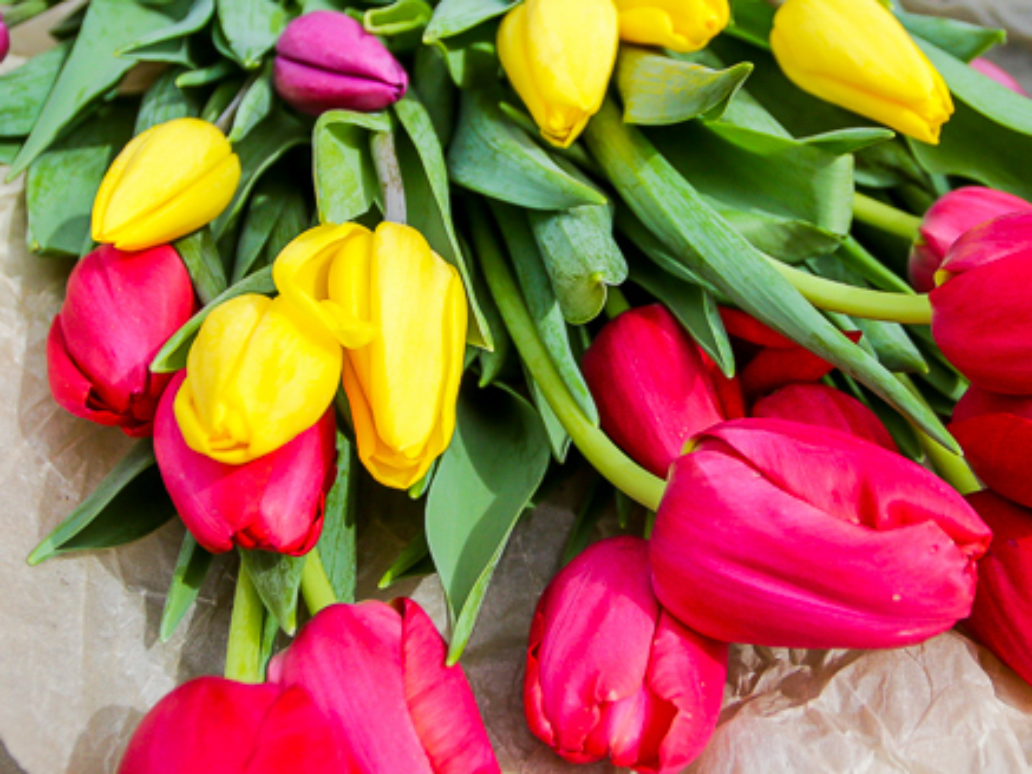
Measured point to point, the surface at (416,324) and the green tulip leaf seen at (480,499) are forty-six millimetres apart.
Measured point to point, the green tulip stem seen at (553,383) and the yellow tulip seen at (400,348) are forty-six millimetres apart.
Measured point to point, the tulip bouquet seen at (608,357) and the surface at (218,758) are one hundred twenty millimetres apart.
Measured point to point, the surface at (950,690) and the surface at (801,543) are sixty-eight millimetres apart.
